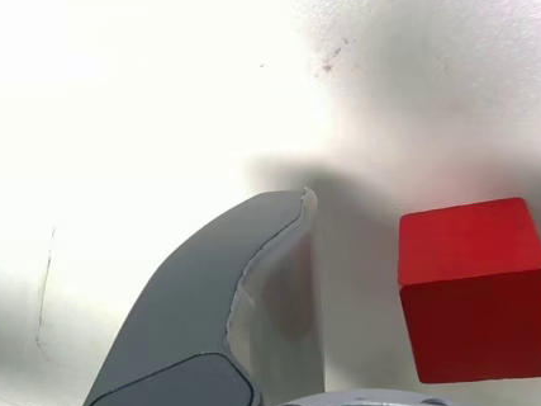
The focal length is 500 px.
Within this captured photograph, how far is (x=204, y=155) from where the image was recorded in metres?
0.172

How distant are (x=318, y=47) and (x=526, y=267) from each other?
0.083m

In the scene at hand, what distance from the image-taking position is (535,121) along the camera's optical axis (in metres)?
0.140

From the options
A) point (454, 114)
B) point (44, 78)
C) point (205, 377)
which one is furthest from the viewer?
point (44, 78)

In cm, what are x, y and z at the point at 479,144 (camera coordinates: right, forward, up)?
(6.3, 14.7, 1.8)

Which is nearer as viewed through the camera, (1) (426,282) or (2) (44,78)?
(1) (426,282)

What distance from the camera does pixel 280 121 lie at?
15.9 centimetres

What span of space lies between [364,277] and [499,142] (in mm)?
67

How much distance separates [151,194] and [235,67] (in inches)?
2.29

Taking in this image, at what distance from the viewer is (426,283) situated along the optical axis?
0.121 meters

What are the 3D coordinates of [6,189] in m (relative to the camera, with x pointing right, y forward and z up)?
(-0.102, 0.199, 0.005)

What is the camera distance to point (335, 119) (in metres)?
0.155

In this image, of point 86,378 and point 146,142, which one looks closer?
point 146,142

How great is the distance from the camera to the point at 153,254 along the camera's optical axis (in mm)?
198

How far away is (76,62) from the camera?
0.547 ft

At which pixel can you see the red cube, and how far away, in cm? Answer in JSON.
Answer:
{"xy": [477, 289], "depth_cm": 11.9}

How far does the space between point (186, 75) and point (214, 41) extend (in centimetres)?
1.5

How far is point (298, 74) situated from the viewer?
15.1 centimetres
